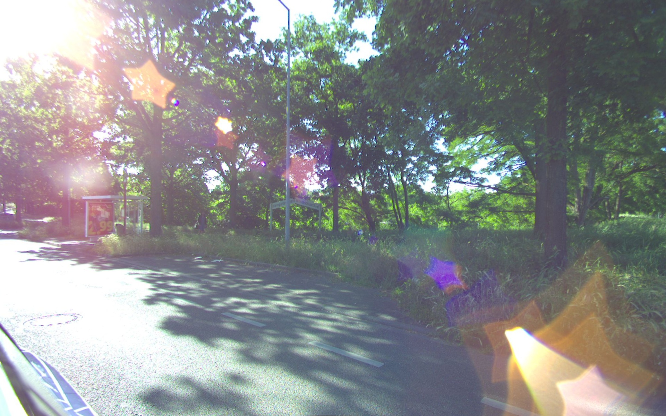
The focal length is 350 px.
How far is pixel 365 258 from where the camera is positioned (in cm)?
780

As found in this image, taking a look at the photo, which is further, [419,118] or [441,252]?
[441,252]

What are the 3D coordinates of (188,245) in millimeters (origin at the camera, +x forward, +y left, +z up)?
(13322, 5376, -1449)

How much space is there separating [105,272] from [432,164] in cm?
1889

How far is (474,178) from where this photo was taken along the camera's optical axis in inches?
860

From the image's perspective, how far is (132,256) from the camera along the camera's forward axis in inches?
495

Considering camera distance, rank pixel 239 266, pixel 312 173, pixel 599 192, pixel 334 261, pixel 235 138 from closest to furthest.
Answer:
pixel 334 261, pixel 239 266, pixel 235 138, pixel 312 173, pixel 599 192

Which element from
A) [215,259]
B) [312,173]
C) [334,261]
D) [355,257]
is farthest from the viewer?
[312,173]

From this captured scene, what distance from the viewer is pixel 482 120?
827 cm

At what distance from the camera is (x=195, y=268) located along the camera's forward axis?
1002 centimetres

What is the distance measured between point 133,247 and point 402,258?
10586 mm

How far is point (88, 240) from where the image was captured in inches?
798

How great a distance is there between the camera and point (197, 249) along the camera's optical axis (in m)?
12.9

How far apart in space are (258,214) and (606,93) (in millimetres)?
24212

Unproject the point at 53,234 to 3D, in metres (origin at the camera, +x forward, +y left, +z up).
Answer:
(23.22, 18.37, -1.81)

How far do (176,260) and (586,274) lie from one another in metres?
11.2

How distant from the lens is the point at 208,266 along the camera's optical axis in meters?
10.4

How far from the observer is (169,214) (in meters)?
32.1

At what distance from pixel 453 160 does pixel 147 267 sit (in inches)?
827

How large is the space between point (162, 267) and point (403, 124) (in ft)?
27.2

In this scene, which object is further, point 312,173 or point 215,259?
point 312,173

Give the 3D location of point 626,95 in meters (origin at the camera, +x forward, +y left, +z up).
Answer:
(5.09, -4.40, 1.59)

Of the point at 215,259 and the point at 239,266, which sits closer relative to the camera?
the point at 239,266
